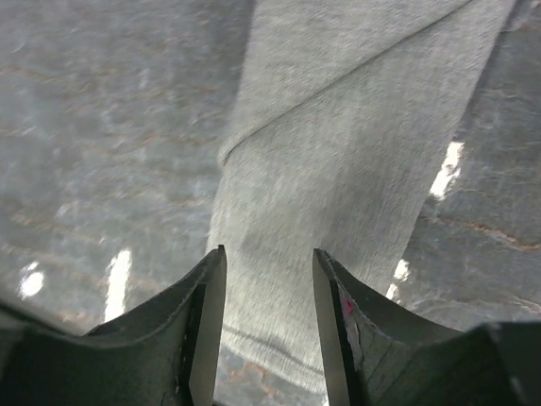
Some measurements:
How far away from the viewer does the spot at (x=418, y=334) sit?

67 millimeters, roughly.

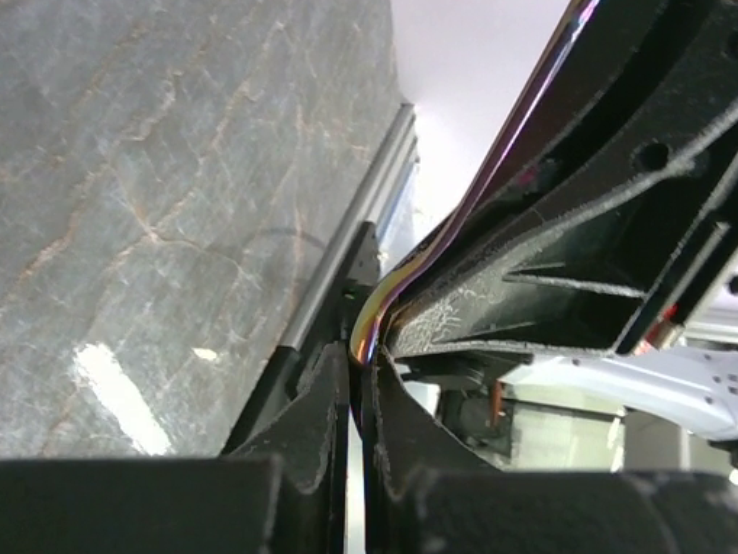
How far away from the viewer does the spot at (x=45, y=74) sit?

188 millimeters, roughly.

